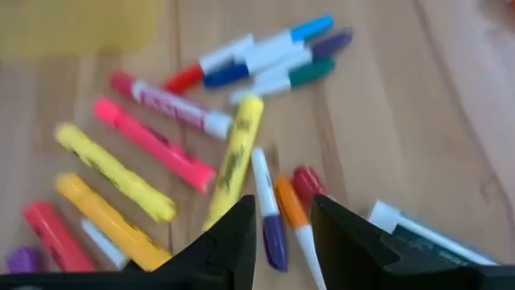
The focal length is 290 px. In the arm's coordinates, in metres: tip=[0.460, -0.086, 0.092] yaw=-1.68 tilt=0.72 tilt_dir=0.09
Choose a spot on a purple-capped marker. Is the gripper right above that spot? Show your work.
Purple-capped marker: pixel (23, 260)
Where the gripper would land: (300, 235)
Error right in the picture ≈ -0.195 m
Error up in the picture ≈ -0.017 m
Picture right, in the arm's axes = (cos(yaw), sin(yaw)) = (cos(-1.68), sin(-1.68)) = (-0.109, -0.994)
Picture up, in the arm's axes = (-sin(yaw), cos(yaw)) = (0.994, -0.109)
Move = error right · picture right + error up · picture up = -0.195 · (-0.109, -0.994) + (-0.017) · (0.994, -0.109) = (0.004, 0.196) m
New position = tip + move = (0.460, -0.086) + (0.004, 0.196) = (0.464, 0.110) m
Distance to move = √(0.004² + 0.196²) = 0.196 m
Lined up (within 0.02 m)? 0.196 ≥ 0.02, so no
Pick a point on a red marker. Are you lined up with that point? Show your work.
Red marker: pixel (41, 216)
Where the gripper would land: (300, 235)
Error right in the picture ≈ -0.189 m
Error up in the picture ≈ 0.014 m
Picture right, in the arm's axes = (cos(yaw), sin(yaw)) = (cos(-1.68), sin(-1.68)) = (-0.109, -0.994)
Picture up, in the arm's axes = (-sin(yaw), cos(yaw)) = (0.994, -0.109)
Move = error right · picture right + error up · picture up = -0.189 · (-0.109, -0.994) + 0.014 · (0.994, -0.109) = (0.035, 0.186) m
New position = tip + move = (0.460, -0.086) + (0.035, 0.186) = (0.495, 0.100) m
Distance to move = √(0.035² + 0.186²) = 0.189 m
Lined up (within 0.02 m)? 0.189 ≥ 0.02, so no
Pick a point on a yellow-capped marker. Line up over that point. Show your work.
Yellow-capped marker: pixel (153, 202)
Where the gripper would land: (300, 235)
Error right in the picture ≈ -0.102 m
Error up in the picture ≈ 0.023 m
Picture right, in the arm's axes = (cos(yaw), sin(yaw)) = (cos(-1.68), sin(-1.68)) = (-0.109, -0.994)
Picture up, in the arm's axes = (-sin(yaw), cos(yaw)) = (0.994, -0.109)
Move = error right · picture right + error up · picture up = -0.102 · (-0.109, -0.994) + 0.023 · (0.994, -0.109) = (0.034, 0.099) m
New position = tip + move = (0.460, -0.086) + (0.034, 0.099) = (0.494, 0.013) m
Distance to move = √(0.034² + 0.099²) = 0.105 m
Already lined up (within 0.02 m)? 0.105 ≥ 0.02, so no
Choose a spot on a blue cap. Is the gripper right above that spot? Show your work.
Blue cap: pixel (310, 30)
Where the gripper would land: (300, 235)
Error right in the picture ≈ 0.015 m
Error up in the picture ≈ 0.162 m
Picture right, in the arm's axes = (cos(yaw), sin(yaw)) = (cos(-1.68), sin(-1.68)) = (-0.109, -0.994)
Picture up, in the arm's axes = (-sin(yaw), cos(yaw)) = (0.994, -0.109)
Move = error right · picture right + error up · picture up = 0.015 · (-0.109, -0.994) + 0.162 · (0.994, -0.109) = (0.159, -0.033) m
New position = tip + move = (0.460, -0.086) + (0.159, -0.033) = (0.619, -0.119) m
Distance to move = √(0.159² + (-0.033)²) = 0.162 m
Lined up (within 0.02 m)? 0.162 ≥ 0.02, so no
